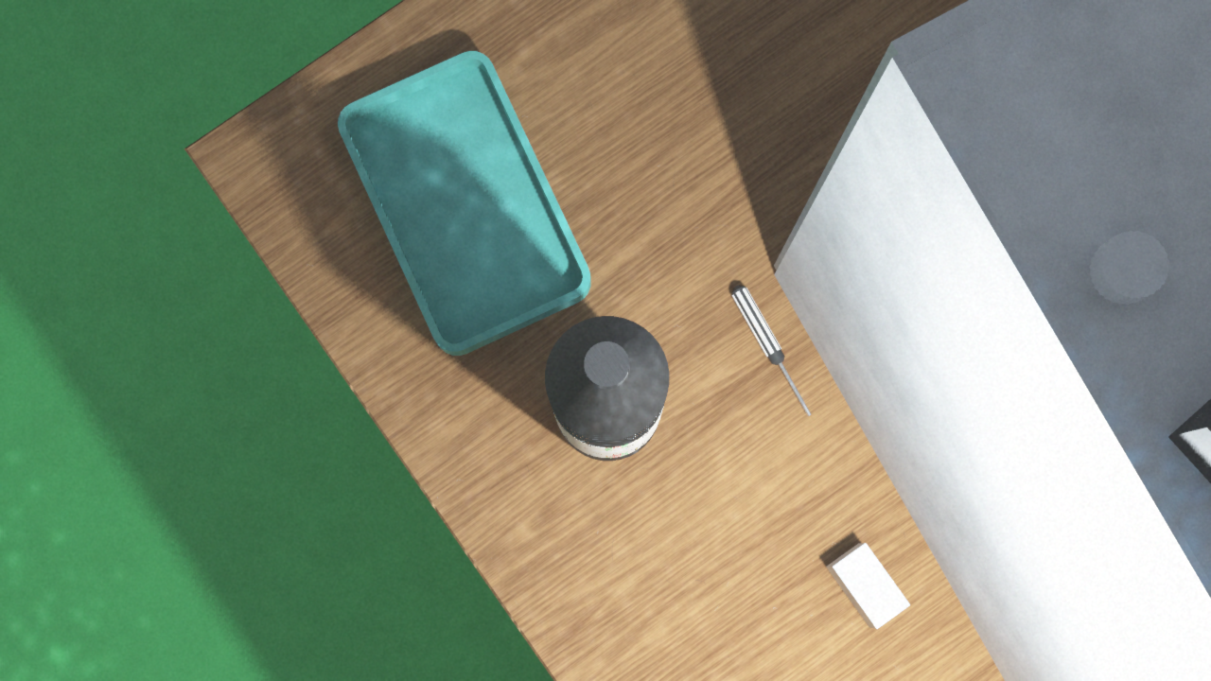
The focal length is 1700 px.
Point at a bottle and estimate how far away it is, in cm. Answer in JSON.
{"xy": [607, 386], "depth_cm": 111.9}
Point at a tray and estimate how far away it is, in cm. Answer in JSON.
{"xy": [465, 203], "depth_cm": 145.1}
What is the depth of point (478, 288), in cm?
144.1
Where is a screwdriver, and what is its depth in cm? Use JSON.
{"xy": [763, 333], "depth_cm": 142.4}
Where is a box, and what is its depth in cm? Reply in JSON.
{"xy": [868, 585], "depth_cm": 136.6}
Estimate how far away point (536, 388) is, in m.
1.432
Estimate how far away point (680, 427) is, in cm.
142.7
